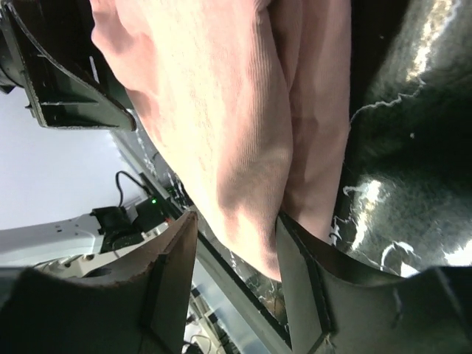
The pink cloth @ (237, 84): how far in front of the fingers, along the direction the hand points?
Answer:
0.4 in
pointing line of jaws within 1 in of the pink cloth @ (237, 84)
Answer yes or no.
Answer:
no
